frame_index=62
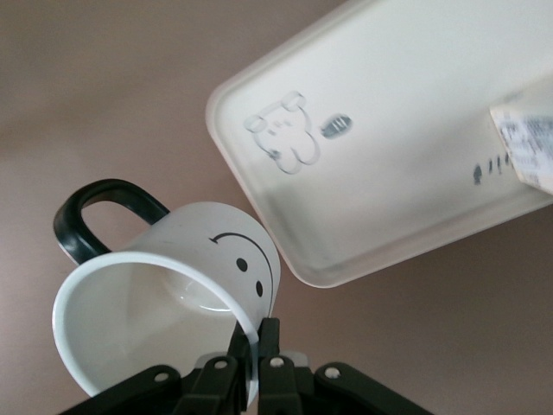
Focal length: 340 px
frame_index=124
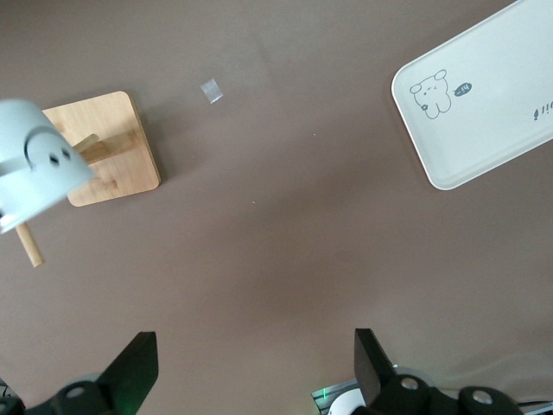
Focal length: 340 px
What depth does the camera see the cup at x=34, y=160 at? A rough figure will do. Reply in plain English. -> Roughly 279 millimetres.
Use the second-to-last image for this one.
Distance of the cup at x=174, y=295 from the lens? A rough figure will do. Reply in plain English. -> Roughly 225 millimetres.
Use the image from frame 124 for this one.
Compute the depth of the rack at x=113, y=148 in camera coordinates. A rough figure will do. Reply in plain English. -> 538 millimetres.
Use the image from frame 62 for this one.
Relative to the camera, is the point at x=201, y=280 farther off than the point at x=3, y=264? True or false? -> False.
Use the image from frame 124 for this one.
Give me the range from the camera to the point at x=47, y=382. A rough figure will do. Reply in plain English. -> Approximately 706 millimetres.
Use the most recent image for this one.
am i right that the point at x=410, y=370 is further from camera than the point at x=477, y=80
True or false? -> True.
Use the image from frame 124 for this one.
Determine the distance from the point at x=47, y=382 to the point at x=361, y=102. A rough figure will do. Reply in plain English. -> Just about 840 millimetres.
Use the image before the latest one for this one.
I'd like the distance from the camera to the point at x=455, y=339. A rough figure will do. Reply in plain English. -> 347 millimetres.
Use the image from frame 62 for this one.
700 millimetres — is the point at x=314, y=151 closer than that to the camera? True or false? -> True.
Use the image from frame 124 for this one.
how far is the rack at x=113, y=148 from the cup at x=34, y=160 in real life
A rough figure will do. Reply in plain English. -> Estimated: 273 millimetres.
